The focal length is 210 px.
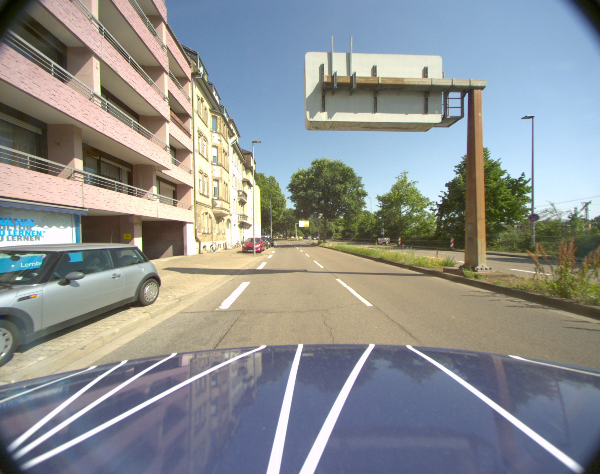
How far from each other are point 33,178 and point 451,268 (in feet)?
48.5

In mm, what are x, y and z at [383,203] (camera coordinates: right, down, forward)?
(15682, -6773, 39996)

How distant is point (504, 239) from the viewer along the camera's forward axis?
18766 mm

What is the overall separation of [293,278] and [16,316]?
6868 millimetres

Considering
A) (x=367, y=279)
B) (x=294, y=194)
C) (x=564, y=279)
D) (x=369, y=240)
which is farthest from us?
(x=369, y=240)

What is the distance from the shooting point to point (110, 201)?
29.9 feet

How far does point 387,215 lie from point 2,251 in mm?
46081

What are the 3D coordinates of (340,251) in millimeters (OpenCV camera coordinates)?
(3757, 1112, 20276)

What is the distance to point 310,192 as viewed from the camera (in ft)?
93.5

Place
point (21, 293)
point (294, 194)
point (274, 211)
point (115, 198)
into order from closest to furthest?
1. point (21, 293)
2. point (115, 198)
3. point (294, 194)
4. point (274, 211)

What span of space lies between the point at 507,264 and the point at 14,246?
19311mm

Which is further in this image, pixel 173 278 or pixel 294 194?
pixel 294 194

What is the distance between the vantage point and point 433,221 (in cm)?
3515

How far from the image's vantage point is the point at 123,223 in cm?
1175

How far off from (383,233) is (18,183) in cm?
4036

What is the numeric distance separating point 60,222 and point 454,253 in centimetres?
2385

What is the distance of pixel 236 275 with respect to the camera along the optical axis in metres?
9.93

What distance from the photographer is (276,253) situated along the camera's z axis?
2282 cm

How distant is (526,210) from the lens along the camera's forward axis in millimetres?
18562

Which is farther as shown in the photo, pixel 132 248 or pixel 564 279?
pixel 132 248

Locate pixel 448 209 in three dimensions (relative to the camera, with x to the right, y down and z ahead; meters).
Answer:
(16.81, -3.35, 24.03)

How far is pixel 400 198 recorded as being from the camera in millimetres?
36016

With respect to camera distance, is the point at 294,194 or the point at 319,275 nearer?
the point at 319,275
